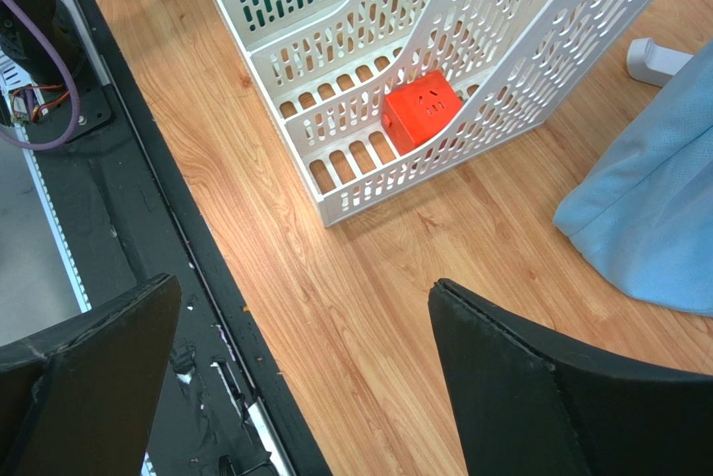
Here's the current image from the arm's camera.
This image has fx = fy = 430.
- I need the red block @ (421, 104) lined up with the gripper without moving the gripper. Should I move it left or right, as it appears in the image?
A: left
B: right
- A
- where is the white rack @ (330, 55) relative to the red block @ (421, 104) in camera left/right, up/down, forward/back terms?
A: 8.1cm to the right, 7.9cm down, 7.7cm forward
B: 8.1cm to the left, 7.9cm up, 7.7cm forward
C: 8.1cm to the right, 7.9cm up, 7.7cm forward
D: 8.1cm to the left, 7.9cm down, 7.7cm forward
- B
